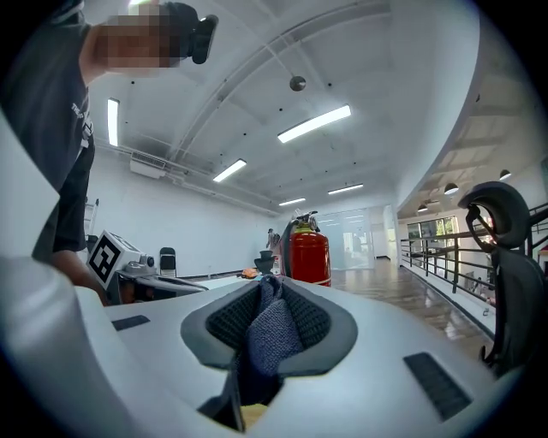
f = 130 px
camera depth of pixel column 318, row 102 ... 6.7 feet
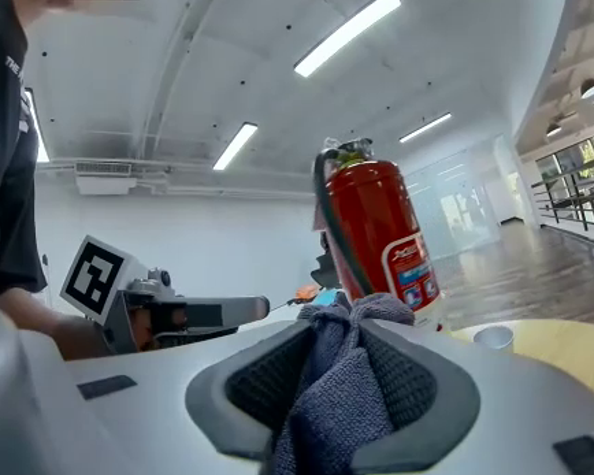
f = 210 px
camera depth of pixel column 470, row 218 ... 12.9 feet
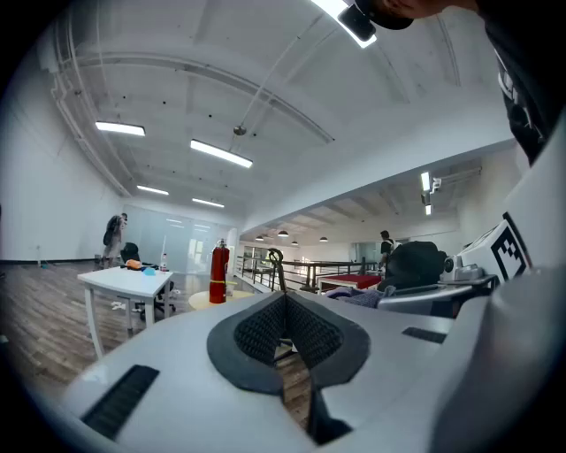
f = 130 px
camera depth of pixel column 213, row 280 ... 2.9 feet
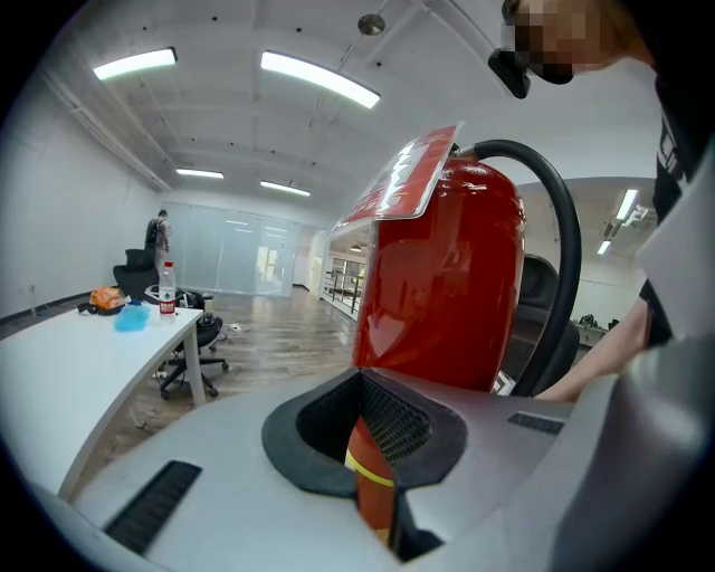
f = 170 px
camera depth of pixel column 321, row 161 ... 12.3 feet
